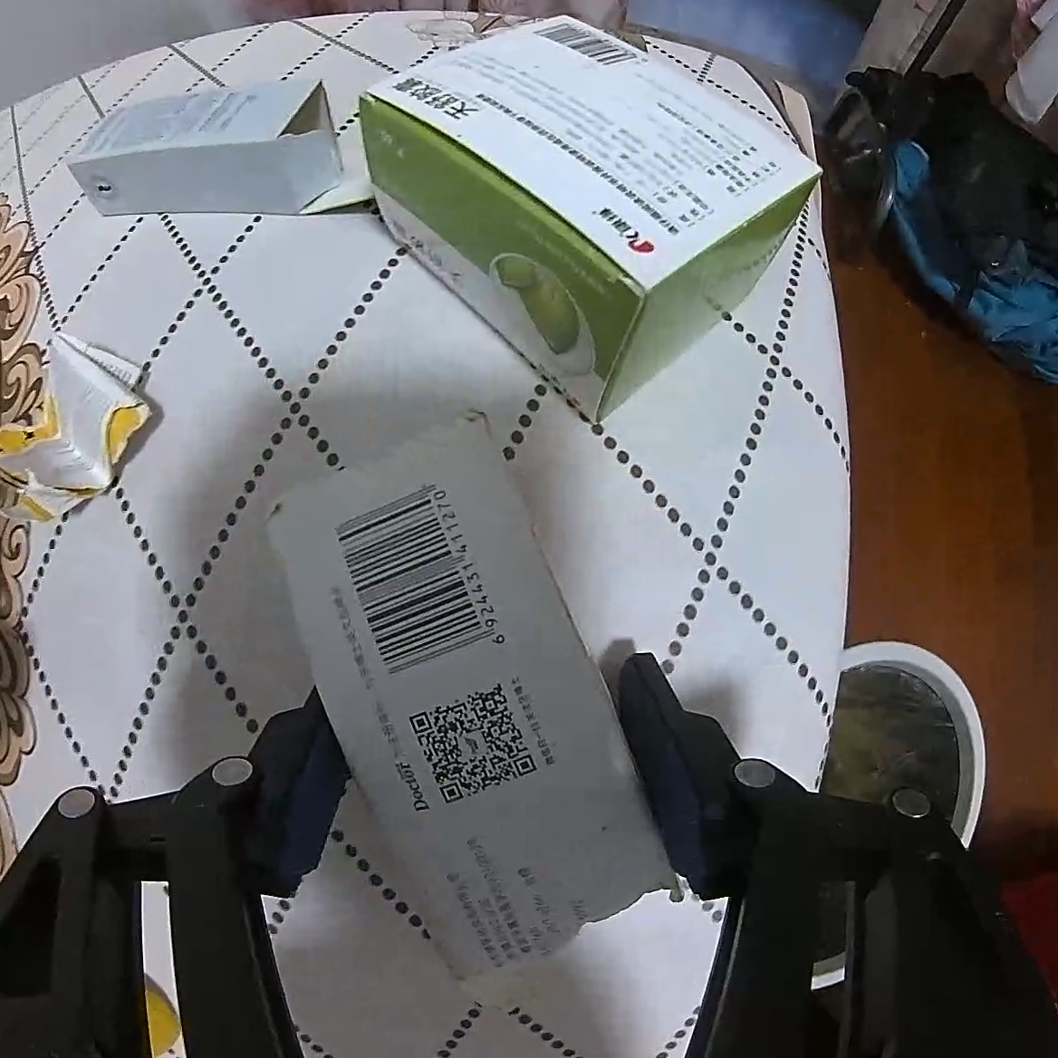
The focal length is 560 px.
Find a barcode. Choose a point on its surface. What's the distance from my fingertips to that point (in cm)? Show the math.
Where the fingertips would meet: pixel (496, 674), depth ≈ 12.9 cm
Barcode: pixel (403, 564), depth ≈ 9.5 cm
Ahead = object depth - fingertip depth = 9.5 - 12.9 = -3.4 cm
Right of the fingertips ≈ -1.6 cm
Down from the fingertips ≈ -2.9 cm
Total distance = √(ahead² + right² + down²) = √((-3.4)² + (-1.6)² + (-2.9)²) = 4.7 cm
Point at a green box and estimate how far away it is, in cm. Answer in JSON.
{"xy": [594, 201], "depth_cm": 8.7}
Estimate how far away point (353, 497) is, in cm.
9.9
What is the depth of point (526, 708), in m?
0.089
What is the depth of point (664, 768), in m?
0.084
